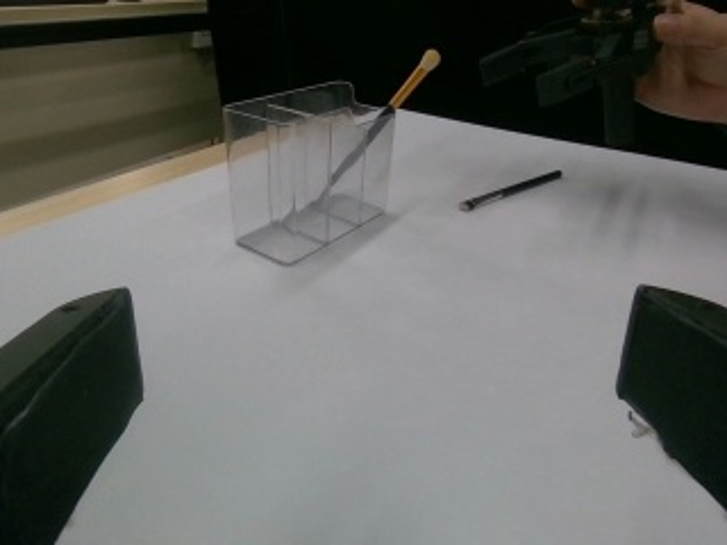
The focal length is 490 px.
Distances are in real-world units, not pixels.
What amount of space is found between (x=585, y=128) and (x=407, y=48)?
433 mm

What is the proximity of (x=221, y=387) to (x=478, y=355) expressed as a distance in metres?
0.138

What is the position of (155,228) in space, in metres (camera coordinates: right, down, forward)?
(-0.165, -0.035, 0.378)

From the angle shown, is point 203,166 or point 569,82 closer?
point 569,82

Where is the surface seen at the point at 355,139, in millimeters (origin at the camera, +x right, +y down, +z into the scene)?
(-6, -94, 348)

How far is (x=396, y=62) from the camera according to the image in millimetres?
1128

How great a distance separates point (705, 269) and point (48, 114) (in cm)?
157.2

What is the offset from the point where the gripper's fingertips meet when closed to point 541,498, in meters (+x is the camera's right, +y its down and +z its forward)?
(0.069, 0.084, 0.089)

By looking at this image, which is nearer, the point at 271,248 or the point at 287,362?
the point at 287,362

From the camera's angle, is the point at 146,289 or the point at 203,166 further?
the point at 203,166

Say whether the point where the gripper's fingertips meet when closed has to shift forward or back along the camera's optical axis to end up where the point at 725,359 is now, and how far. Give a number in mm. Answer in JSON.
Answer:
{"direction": "back", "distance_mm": 40}

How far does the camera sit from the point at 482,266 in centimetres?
35.7

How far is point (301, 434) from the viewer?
21.9 centimetres

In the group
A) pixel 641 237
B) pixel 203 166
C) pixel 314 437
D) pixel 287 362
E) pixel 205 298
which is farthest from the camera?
pixel 203 166

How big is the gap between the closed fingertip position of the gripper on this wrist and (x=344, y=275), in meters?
0.223

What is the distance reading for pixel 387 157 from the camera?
393mm

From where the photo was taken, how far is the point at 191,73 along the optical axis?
5.597 feet

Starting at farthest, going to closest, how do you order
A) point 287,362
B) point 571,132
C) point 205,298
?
point 571,132 > point 205,298 > point 287,362

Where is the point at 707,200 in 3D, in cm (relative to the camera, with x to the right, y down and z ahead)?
(32.9, -6.9, 49.3)

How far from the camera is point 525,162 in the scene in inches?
22.02

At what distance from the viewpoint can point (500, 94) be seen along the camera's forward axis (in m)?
0.960

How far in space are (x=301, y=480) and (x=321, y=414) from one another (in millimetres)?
36

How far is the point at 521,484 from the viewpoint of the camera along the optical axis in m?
0.207

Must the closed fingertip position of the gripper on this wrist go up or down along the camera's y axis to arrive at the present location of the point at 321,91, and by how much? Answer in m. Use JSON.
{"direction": "up", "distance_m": 0.150}

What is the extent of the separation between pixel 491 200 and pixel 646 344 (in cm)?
38.6

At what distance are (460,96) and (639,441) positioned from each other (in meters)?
0.917

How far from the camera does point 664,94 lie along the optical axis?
43.1cm
